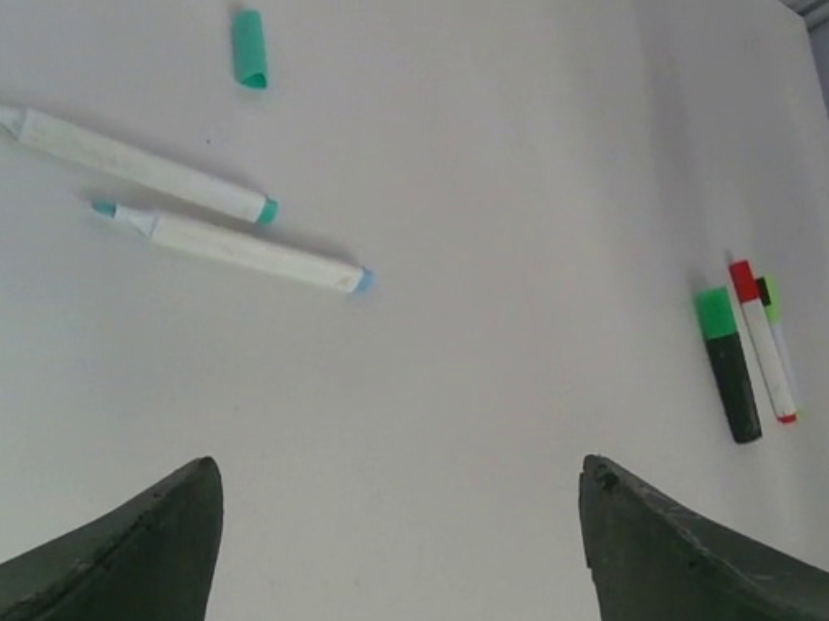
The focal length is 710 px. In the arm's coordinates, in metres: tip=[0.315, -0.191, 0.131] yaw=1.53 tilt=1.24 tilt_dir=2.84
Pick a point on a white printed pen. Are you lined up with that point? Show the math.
White printed pen: pixel (52, 136)
Where the gripper would land if it went straight down: (189, 516)
Error right in the picture ≈ -0.060 m
Error up in the picture ≈ 0.124 m
Picture right, in the arm's axes = (cos(yaw), sin(yaw)) = (cos(1.53), sin(1.53)) = (0.041, 0.999)
Picture up, in the arm's axes = (-sin(yaw), cos(yaw)) = (-0.999, 0.041)
Move = error right * picture right + error up * picture up = -0.060 * (0.041, 0.999) + 0.124 * (-0.999, 0.041) = (-0.126, -0.055) m
New position = tip + move = (0.315, -0.191) + (-0.126, -0.055) = (0.189, -0.246) m
Length of the move = sqrt((-0.126)^2 + (-0.055)^2) = 0.137 m
Lined up (within 0.02 m)? 0.137 >= 0.02, so no
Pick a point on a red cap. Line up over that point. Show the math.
Red cap: pixel (742, 276)
Where the gripper would land if it went straight down: (189, 516)
Error right in the picture ≈ 0.388 m
Error up in the picture ≈ 0.190 m
Picture right, in the arm's axes = (cos(yaw), sin(yaw)) = (cos(1.53), sin(1.53)) = (0.041, 0.999)
Picture up, in the arm's axes = (-sin(yaw), cos(yaw)) = (-0.999, 0.041)
Move = error right * picture right + error up * picture up = 0.388 * (0.041, 0.999) + 0.190 * (-0.999, 0.041) = (-0.174, 0.395) m
New position = tip + move = (0.315, -0.191) + (-0.174, 0.395) = (0.141, 0.204) m
Length of the move = sqrt((-0.174)^2 + 0.395^2) = 0.432 m
Lined up to begin with (within 0.02 m)? 0.432 >= 0.02, so no
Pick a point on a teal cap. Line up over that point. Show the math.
Teal cap: pixel (246, 30)
Where the gripper would land if it went straight down: (189, 516)
Error right in the picture ≈ 0.005 m
Error up in the picture ≈ 0.199 m
Picture right, in the arm's axes = (cos(yaw), sin(yaw)) = (cos(1.53), sin(1.53)) = (0.041, 0.999)
Picture up, in the arm's axes = (-sin(yaw), cos(yaw)) = (-0.999, 0.041)
Move = error right * picture right + error up * picture up = 0.005 * (0.041, 0.999) + 0.199 * (-0.999, 0.041) = (-0.199, 0.013) m
New position = tip + move = (0.315, -0.191) + (-0.199, 0.013) = (0.116, -0.178) m
Length of the move = sqrt((-0.199)^2 + 0.013^2) = 0.199 m
Lined up to begin with (within 0.02 m)? 0.199 >= 0.02, so no
